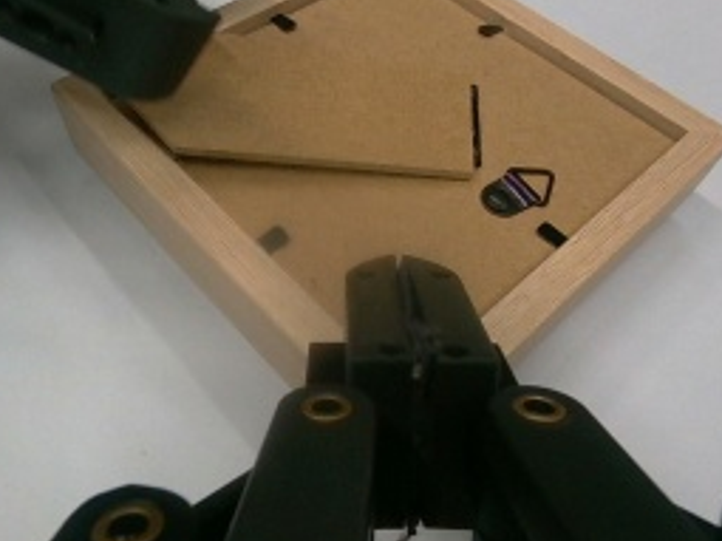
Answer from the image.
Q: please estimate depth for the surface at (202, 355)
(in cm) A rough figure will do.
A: 14 cm
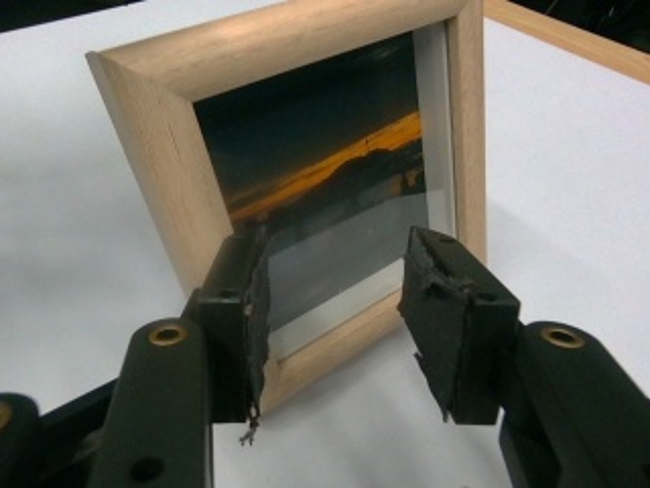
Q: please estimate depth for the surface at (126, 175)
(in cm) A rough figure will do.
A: 24 cm
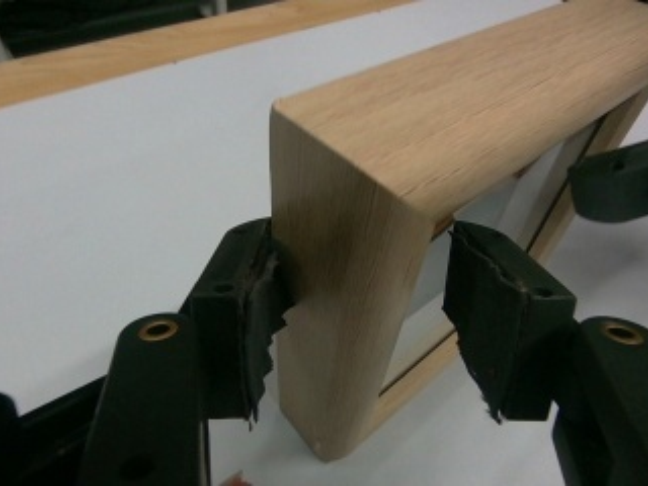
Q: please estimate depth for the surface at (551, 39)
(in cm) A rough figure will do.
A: 11 cm
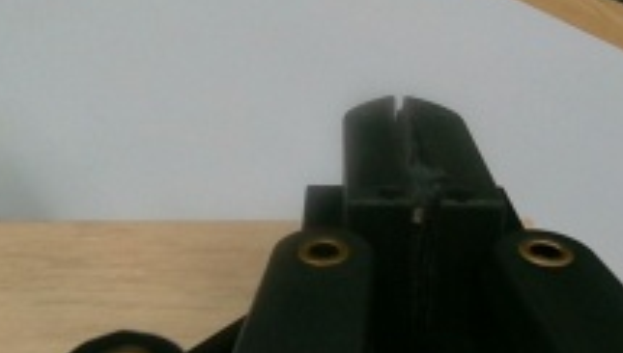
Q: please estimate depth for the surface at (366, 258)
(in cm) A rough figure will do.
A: 7 cm
